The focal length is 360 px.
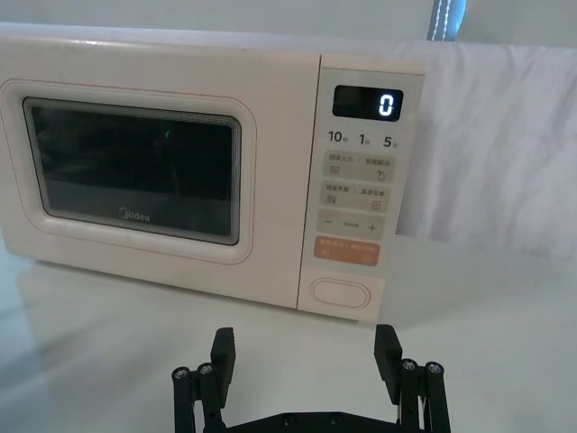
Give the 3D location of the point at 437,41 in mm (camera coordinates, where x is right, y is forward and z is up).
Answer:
(241, 567, 285)

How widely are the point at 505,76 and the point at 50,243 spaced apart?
678mm

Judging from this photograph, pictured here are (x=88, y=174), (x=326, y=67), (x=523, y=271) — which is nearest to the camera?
(x=326, y=67)

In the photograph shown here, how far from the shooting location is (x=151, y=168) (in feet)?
1.12

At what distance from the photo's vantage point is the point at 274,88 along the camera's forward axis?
0.29 meters

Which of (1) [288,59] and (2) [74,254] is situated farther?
(2) [74,254]

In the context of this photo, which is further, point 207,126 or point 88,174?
point 88,174

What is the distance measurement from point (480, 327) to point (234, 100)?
1.115ft

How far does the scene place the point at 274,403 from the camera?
273mm

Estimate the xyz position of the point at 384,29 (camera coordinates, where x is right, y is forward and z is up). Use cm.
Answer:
(17.5, 63.8, 34.3)

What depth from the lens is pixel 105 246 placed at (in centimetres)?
38.2

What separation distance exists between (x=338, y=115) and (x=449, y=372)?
0.808ft

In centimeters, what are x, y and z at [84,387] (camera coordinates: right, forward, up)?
(-15.8, 27.3, -13.1)

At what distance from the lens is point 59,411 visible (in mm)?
253

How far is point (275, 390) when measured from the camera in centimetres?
28.5

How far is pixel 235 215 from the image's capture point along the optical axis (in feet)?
1.12

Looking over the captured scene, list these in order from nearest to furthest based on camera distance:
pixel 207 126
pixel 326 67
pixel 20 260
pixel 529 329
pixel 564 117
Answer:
pixel 326 67 → pixel 207 126 → pixel 529 329 → pixel 20 260 → pixel 564 117

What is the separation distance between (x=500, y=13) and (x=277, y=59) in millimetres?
533

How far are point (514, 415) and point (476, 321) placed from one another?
0.12m

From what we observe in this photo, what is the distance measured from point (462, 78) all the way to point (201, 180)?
0.47 m

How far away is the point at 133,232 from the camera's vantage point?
37.2 centimetres

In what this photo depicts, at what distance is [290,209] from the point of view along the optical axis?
1.061 ft

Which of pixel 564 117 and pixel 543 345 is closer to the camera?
pixel 543 345
